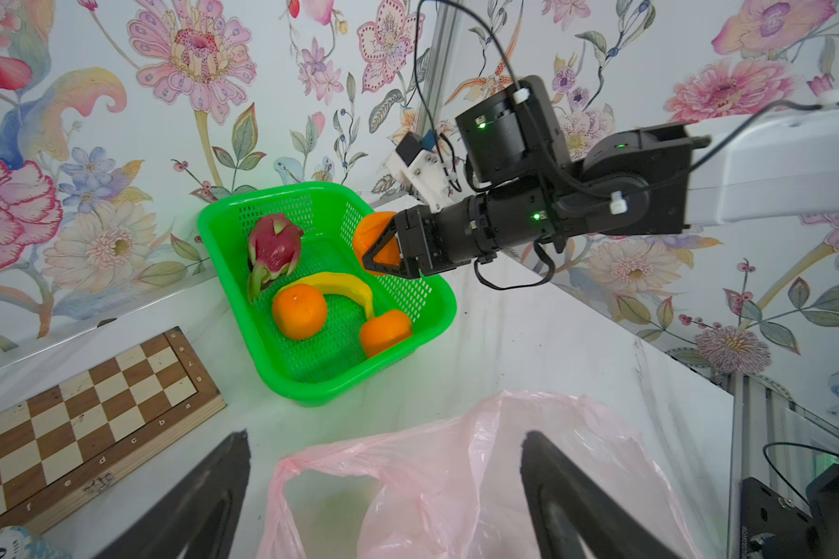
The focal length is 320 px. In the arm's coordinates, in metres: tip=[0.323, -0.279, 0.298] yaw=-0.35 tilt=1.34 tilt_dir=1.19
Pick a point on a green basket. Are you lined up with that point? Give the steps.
Green basket: at (308, 370)
Where the gripper would land, going straight down: below the image
Error right in the image ≈ -0.067 m
Error up in the image ≈ 0.207 m
Image right, in the arm's axes = (cos(yaw), sin(yaw)) = (cos(-0.35), sin(-0.35)) = (0.939, -0.343)
Image up, in the arm's axes = (-sin(yaw), cos(yaw)) = (0.343, 0.939)
Move = error right · image right + error up · image up = -0.067 · (0.939, -0.343) + 0.207 · (0.343, 0.939) = (0.008, 0.217) m
Target = tip + move = (0.323, -0.279) + (0.008, 0.217) = (0.331, -0.062) m
Distance to move = √(0.008² + 0.217²) = 0.217 m
Lined up (within 0.02 m)? 0.217 ≥ 0.02, so no
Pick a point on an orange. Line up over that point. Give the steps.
Orange: at (298, 306)
Where the gripper would land, going straight down: below the image
Error right in the image ≈ -0.088 m
Error up in the image ≈ 0.264 m
Image right, in the arm's axes = (cos(yaw), sin(yaw)) = (cos(-0.35), sin(-0.35)) = (0.939, -0.343)
Image up, in the arm's axes = (-sin(yaw), cos(yaw)) = (0.343, 0.939)
Move = error right · image right + error up · image up = -0.088 · (0.939, -0.343) + 0.264 · (0.343, 0.939) = (0.008, 0.278) m
Target = tip + move = (0.323, -0.279) + (0.008, 0.278) = (0.331, -0.001) m
Distance to move = √(0.008² + 0.278²) = 0.278 m
Lined up before moving (within 0.02 m)? 0.278 ≥ 0.02, so no
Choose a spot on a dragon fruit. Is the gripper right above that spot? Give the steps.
Dragon fruit: at (273, 240)
Where the gripper would land, going straight down: below the image
Error right in the image ≈ -0.144 m
Error up in the image ≈ 0.366 m
Image right, in the arm's axes = (cos(yaw), sin(yaw)) = (cos(-0.35), sin(-0.35)) = (0.939, -0.343)
Image up, in the arm's axes = (-sin(yaw), cos(yaw)) = (0.343, 0.939)
Move = error right · image right + error up · image up = -0.144 · (0.939, -0.343) + 0.366 · (0.343, 0.939) = (-0.010, 0.393) m
Target = tip + move = (0.323, -0.279) + (-0.010, 0.393) = (0.313, 0.114) m
Distance to move = √((-0.010)² + 0.393²) = 0.393 m
Lined up (within 0.02 m)? 0.393 ≥ 0.02, so no
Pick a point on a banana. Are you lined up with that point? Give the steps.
Banana: at (332, 283)
Where the gripper would land, going straight down: below the image
Error right in the image ≈ -0.049 m
Error up in the image ≈ 0.339 m
Image right, in the arm's axes = (cos(yaw), sin(yaw)) = (cos(-0.35), sin(-0.35)) = (0.939, -0.343)
Image up, in the arm's axes = (-sin(yaw), cos(yaw)) = (0.343, 0.939)
Move = error right · image right + error up · image up = -0.049 · (0.939, -0.343) + 0.339 · (0.343, 0.939) = (0.070, 0.335) m
Target = tip + move = (0.323, -0.279) + (0.070, 0.335) = (0.393, 0.056) m
Distance to move = √(0.070² + 0.335²) = 0.342 m
Lined up (within 0.02 m)? 0.342 ≥ 0.02, so no
